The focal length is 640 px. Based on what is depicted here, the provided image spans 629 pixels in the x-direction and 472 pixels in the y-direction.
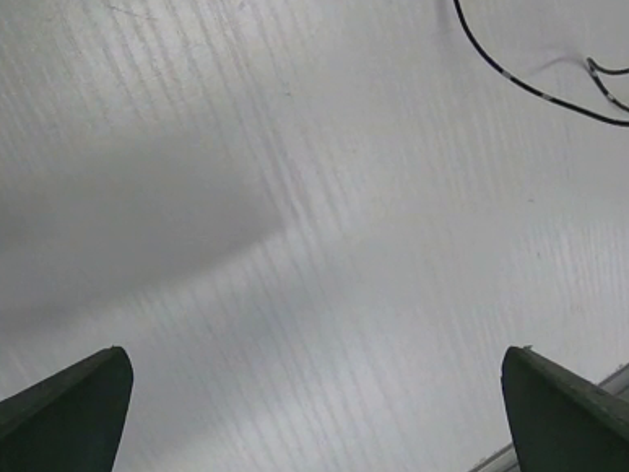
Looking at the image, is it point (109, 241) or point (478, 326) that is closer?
point (109, 241)

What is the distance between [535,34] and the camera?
21.6 centimetres

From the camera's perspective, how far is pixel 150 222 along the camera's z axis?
178 mm

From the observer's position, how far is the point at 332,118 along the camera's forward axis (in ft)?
0.633

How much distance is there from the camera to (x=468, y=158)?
0.218 meters

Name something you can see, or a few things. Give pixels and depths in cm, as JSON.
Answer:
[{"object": "white ribbed table", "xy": [481, 295], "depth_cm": 23.7}]

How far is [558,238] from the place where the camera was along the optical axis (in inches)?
9.70

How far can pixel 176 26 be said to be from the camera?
168mm

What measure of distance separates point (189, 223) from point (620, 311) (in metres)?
0.196

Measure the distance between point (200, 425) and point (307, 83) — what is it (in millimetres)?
111

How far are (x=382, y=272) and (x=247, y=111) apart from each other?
0.234ft

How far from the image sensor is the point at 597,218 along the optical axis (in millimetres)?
253

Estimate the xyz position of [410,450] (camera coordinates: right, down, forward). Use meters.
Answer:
(0.038, 0.084, 0.244)

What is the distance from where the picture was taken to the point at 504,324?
247mm

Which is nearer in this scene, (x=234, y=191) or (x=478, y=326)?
(x=234, y=191)

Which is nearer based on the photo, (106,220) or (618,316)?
(106,220)

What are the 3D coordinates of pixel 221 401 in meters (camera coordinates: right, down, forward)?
(-0.030, 0.053, 0.202)

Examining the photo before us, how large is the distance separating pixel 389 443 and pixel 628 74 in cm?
16.4
